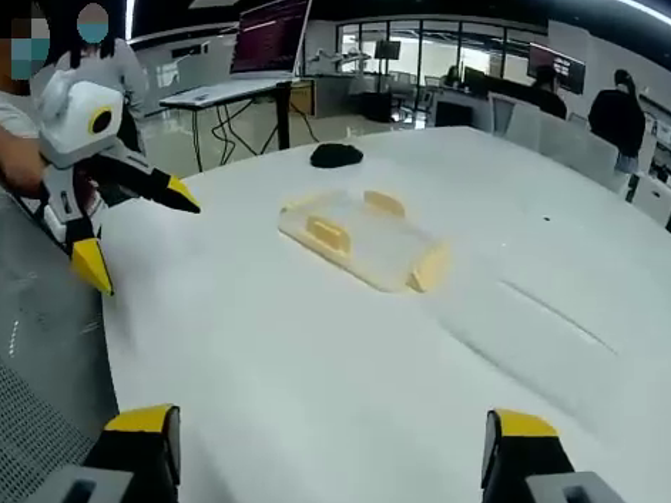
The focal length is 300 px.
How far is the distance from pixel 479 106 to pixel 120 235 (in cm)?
391.7

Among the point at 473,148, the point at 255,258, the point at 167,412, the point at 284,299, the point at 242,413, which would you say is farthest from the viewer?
the point at 473,148

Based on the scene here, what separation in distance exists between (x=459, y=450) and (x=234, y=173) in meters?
0.530

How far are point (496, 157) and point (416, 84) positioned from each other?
4346 millimetres

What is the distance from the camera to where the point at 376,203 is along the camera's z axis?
1.181 feet

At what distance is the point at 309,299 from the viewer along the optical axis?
261 millimetres

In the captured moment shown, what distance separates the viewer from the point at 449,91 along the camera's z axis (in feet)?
11.383

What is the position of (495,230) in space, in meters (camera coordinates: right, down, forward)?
(0.217, -0.031, 0.368)

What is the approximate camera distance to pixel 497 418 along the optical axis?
0.080m

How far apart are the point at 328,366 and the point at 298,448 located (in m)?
0.065

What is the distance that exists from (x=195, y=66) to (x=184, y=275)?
17.659 feet

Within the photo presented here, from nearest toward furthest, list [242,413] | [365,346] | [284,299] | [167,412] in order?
[167,412]
[242,413]
[365,346]
[284,299]

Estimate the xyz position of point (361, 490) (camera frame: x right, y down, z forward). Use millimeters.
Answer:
(16, 136, 131)

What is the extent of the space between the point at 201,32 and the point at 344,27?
2.660m

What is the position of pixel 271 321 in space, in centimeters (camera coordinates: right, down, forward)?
(-5.3, 5.7, 23.9)

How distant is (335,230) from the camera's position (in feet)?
0.951

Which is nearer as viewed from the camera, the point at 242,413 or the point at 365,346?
the point at 242,413

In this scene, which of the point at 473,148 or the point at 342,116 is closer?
the point at 473,148

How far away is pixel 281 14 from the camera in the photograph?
0.581 meters

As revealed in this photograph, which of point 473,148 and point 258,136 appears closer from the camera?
point 473,148

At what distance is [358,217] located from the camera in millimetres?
379

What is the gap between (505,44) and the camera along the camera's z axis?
10.340 ft

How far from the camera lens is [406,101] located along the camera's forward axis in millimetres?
4292
